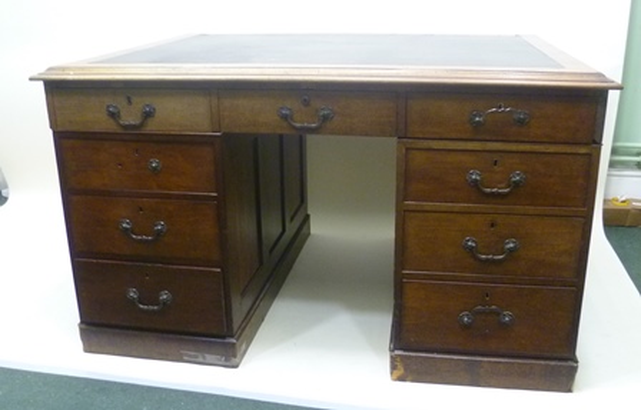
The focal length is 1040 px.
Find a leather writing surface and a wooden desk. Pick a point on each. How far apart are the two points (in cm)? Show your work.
Leather writing surface: pixel (348, 52), depth ≈ 291.7 cm
Wooden desk: pixel (243, 190), depth ≈ 286.9 cm
Difference in the image plane ≈ 48.5 cm
Depth difference = 291.7 − 286.9 = 4.8 cm
Distance = √(difference in the image plane² + depth difference²) = √(48.5² + 4.8²) = 48.7 cm
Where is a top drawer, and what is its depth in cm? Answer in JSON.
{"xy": [502, 117], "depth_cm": 251.6}
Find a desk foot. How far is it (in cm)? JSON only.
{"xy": [484, 370], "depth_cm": 273.0}
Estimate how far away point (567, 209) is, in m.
2.564
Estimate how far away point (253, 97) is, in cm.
261.8
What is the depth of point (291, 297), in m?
3.267
